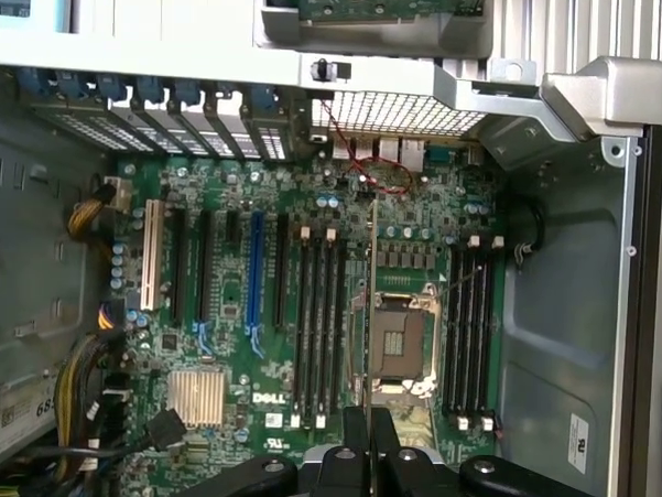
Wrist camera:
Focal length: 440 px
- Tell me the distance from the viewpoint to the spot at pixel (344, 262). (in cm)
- 35.7cm.
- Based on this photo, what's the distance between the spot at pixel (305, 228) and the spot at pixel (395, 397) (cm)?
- 15.6cm.
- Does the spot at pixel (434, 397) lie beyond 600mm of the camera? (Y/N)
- N.
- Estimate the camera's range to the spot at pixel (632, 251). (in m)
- 0.214m.
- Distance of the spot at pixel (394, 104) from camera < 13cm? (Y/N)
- N.
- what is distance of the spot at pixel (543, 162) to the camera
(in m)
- 0.278m.
